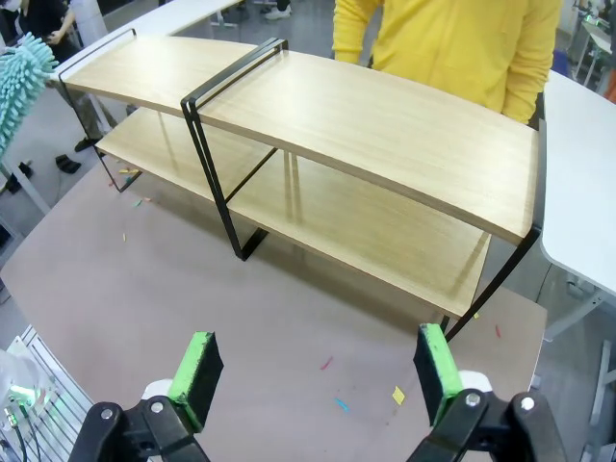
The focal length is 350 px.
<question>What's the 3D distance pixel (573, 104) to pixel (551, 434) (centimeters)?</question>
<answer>144.4cm</answer>
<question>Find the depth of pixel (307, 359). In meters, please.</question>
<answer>0.557m</answer>
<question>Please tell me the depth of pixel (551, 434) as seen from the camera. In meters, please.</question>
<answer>0.064m</answer>
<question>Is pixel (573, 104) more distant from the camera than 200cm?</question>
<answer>nope</answer>
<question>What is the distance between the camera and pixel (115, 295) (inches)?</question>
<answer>25.0in</answer>
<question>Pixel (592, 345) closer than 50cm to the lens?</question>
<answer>nope</answer>
